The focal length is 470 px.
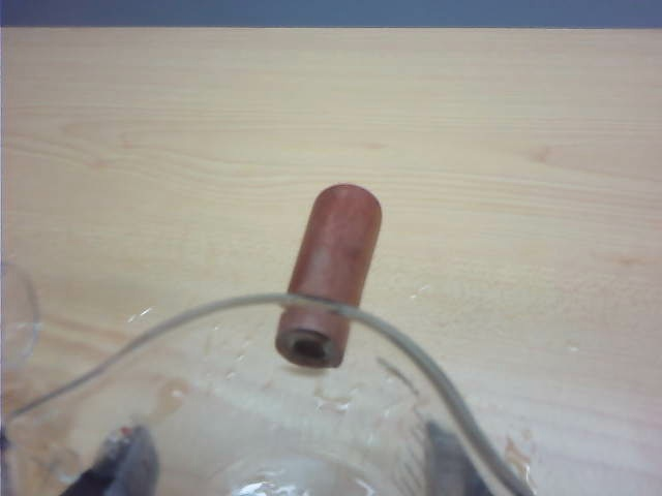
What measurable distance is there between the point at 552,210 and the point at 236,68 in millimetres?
273

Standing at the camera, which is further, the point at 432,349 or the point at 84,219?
the point at 84,219

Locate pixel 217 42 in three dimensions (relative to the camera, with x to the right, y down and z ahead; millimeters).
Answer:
(-109, -186, 431)

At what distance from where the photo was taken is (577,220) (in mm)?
222

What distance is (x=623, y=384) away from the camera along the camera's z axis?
0.160 m

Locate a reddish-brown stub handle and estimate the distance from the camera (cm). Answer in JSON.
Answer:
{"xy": [329, 273], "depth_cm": 10.0}

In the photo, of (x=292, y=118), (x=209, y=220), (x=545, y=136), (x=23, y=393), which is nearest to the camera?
(x=23, y=393)

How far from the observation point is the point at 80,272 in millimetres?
220

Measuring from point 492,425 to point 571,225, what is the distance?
0.112 meters

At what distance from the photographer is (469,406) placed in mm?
159

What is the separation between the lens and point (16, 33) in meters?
0.499

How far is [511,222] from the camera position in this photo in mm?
224

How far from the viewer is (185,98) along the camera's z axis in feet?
1.144

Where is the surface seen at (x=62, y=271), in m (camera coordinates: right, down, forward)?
(-0.129, 0.012, 0.222)

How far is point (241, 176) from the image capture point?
269 millimetres

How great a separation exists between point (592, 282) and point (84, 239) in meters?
0.237

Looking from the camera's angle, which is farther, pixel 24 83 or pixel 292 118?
pixel 24 83

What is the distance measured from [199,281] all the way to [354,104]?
0.580 ft
